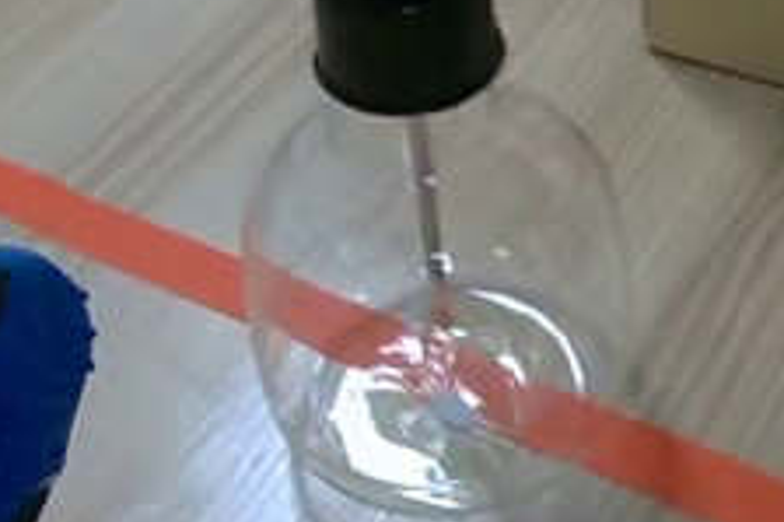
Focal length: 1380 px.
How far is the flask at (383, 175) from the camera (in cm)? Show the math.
Real span ~ 7.9 cm
Endpoints: (260, 175), (607, 175)
Span in the image = 607 - 260 = 347 px
Depth = focal length * real span / span in the image = 1380 * 7.9 / 347 = 31.4 cm
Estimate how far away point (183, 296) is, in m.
0.400
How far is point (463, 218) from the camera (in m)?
0.295
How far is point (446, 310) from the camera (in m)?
0.305
